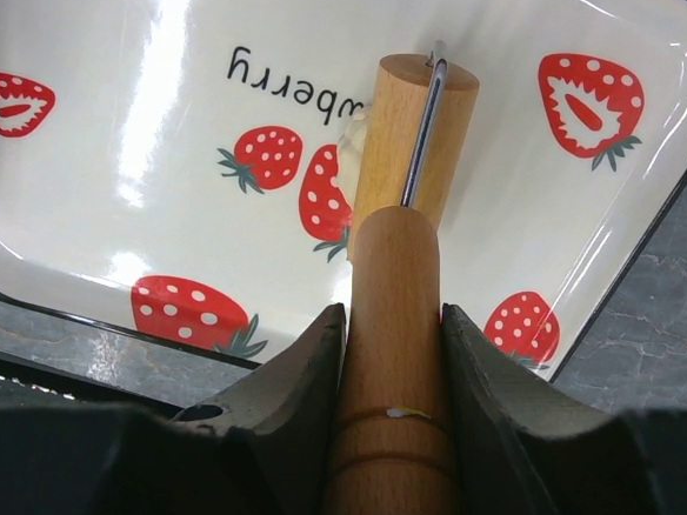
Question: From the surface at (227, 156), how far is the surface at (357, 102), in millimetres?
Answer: About 71 millimetres

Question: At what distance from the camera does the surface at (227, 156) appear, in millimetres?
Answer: About 264 millimetres

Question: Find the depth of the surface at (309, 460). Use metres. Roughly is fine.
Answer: About 0.10 metres

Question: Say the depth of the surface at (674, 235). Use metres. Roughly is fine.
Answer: About 0.27 metres

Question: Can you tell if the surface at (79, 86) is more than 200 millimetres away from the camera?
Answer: Yes

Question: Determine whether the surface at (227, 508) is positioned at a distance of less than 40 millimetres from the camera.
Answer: No

